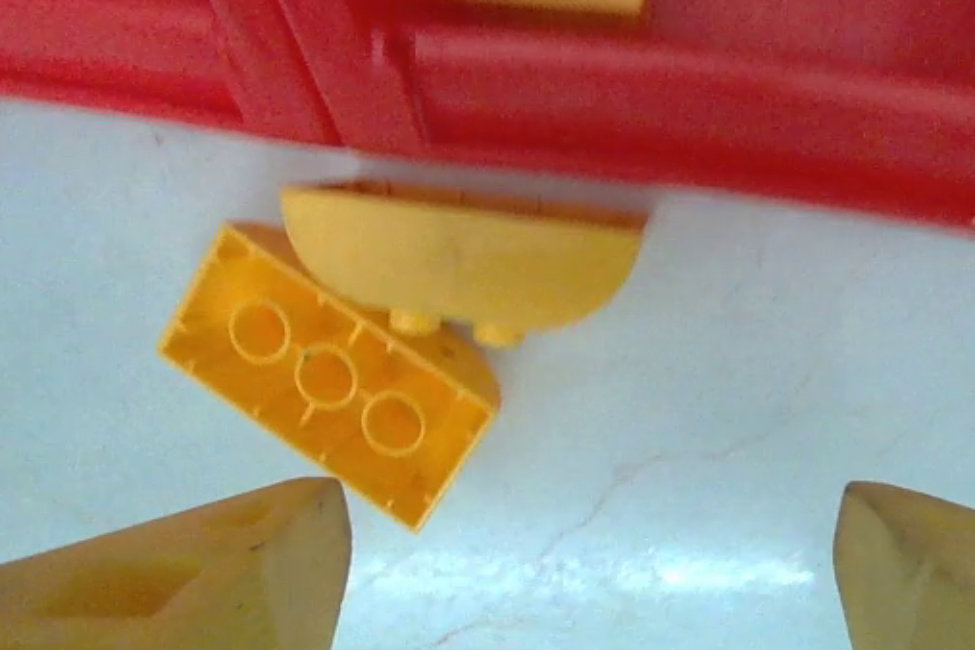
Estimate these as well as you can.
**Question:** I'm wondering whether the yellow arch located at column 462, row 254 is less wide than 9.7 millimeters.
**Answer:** no

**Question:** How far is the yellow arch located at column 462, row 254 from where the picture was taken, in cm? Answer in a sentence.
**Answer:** The distance between the lens and the yellow arch located at column 462, row 254 is 12.8 centimeters.

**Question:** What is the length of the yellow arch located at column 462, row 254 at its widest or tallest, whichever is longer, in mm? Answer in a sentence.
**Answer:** From one end to the other, the yellow arch located at column 462, row 254 is roughly 58 millimeters.

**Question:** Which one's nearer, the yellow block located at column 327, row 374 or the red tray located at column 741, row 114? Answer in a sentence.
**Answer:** Of the yellow block located at column 327, row 374 and the red tray located at column 741, row 114, the shallower in depth is the red tray.

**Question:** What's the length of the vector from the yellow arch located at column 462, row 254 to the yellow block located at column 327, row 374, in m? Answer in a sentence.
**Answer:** The estimated distance from the yellow block located at column 327, row 374 to the yellow arch located at column 462, row 254 is 0.042 meters.

